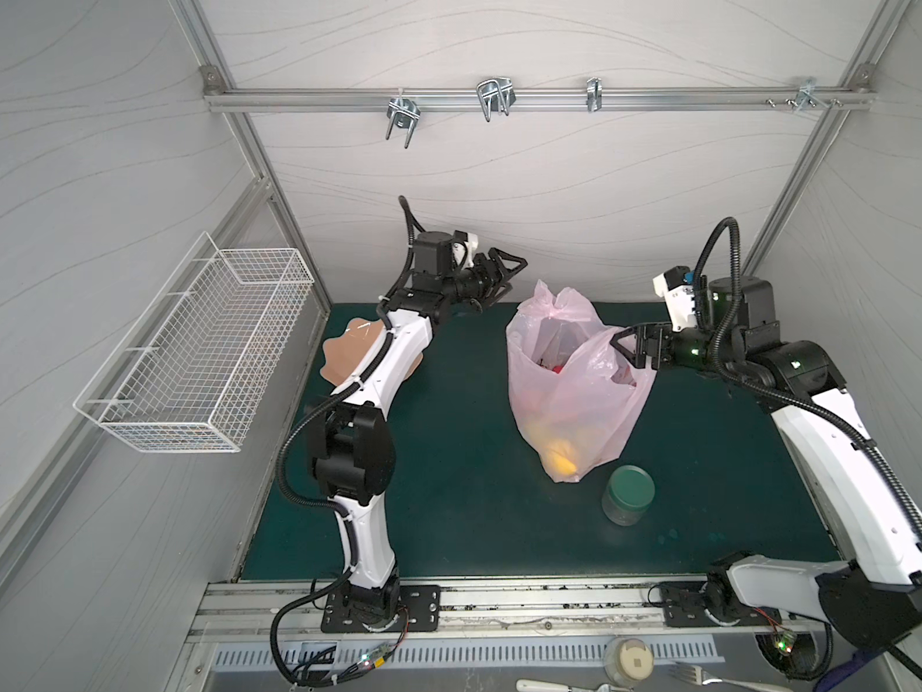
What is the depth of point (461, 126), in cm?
88.5
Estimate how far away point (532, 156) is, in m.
0.933
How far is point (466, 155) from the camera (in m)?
0.938
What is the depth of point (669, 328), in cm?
60.1
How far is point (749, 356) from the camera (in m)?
0.504
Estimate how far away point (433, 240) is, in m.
0.678
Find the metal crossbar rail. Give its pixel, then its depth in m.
(746, 97), 0.815 m
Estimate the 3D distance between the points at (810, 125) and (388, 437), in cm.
104.4
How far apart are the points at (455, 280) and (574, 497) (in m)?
0.507
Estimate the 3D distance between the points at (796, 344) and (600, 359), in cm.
27.6
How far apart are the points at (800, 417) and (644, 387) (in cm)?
27.5
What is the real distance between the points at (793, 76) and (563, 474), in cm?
91.5
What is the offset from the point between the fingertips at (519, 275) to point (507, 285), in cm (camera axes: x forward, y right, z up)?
2.5, -2.5, -1.5
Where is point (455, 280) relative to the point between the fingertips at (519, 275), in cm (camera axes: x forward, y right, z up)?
-10.0, -11.3, -2.4
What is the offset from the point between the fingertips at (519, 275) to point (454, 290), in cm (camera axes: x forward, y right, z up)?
-10.4, -11.4, -4.3
